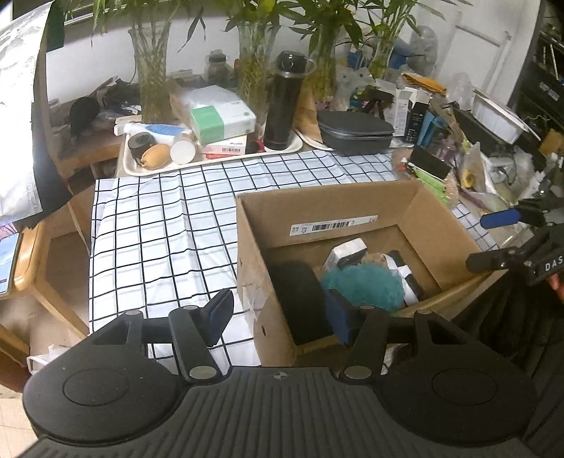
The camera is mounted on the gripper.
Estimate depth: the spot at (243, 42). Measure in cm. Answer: 50.5 cm
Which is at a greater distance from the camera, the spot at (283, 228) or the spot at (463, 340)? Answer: the spot at (283, 228)
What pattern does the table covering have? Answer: It has a grid of thin dark lines on a white background.
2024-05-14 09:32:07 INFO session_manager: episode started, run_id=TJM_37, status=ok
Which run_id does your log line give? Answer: The run_id in the log line is TJM_37.
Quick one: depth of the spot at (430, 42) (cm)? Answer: 98.2 cm
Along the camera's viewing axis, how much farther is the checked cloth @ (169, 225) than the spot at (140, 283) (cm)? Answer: 8.0 cm
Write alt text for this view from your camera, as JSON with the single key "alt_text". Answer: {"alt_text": "A black gripper reaches toward an open box on a cluttered table, with tall glass vases of green stalks along the back."}
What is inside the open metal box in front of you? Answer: The open box is brown cardboard rather than metal, and it holds a few items including a fuzzy teal one.
